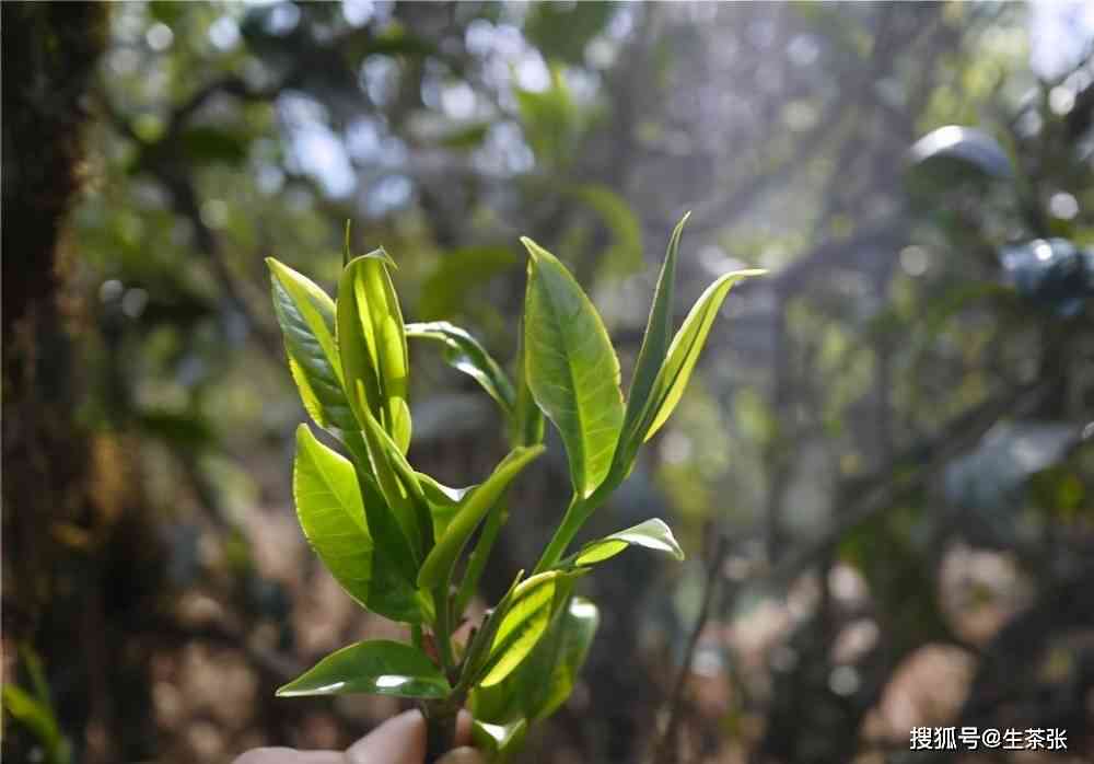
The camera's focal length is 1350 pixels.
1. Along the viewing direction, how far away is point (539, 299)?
36 cm
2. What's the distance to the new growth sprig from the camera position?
36 cm
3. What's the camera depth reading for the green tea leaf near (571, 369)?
37 cm
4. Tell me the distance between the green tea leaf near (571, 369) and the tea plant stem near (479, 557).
7 cm
